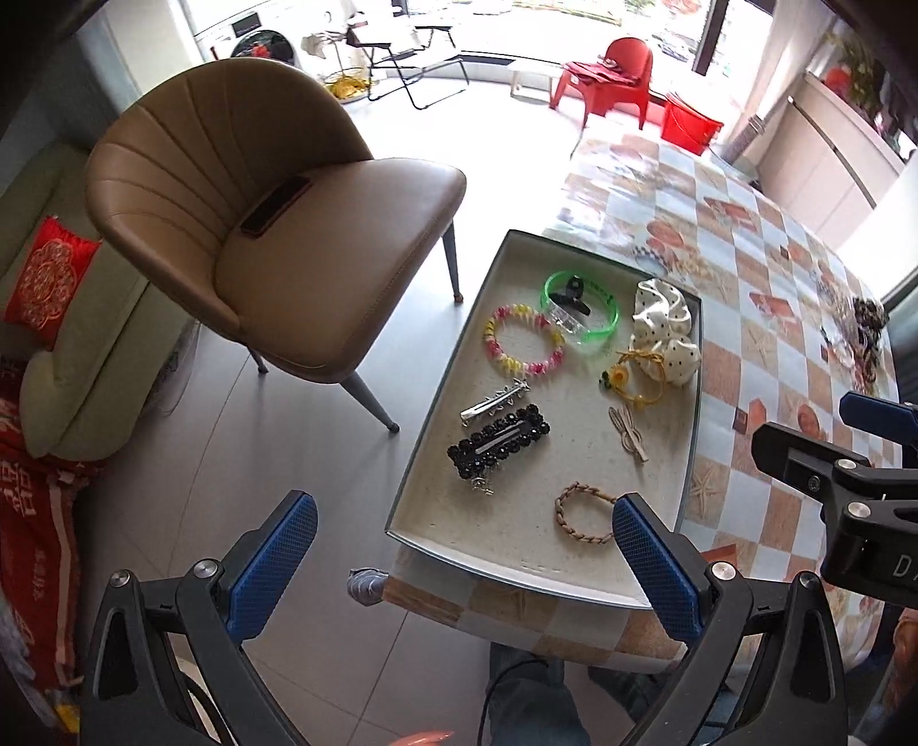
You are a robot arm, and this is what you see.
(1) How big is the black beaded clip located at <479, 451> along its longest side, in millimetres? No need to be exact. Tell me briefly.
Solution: Best guess, 79 millimetres.
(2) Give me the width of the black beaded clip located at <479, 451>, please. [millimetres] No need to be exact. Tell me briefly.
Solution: About 28 millimetres across.
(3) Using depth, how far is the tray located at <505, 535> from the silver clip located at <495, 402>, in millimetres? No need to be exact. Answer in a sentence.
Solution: My estimate is 105 millimetres.
